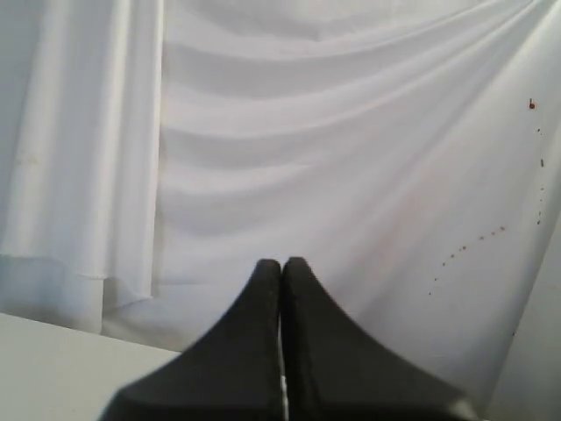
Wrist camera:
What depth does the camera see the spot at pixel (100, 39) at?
Around 79.5 cm.

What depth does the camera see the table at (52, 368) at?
Around 62.5 cm.

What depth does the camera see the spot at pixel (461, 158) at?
Around 85.9 cm.

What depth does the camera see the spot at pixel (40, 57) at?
Around 78.7 cm.

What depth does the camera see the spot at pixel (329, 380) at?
Around 6.0 cm.

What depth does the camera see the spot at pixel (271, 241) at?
Around 89.1 cm.

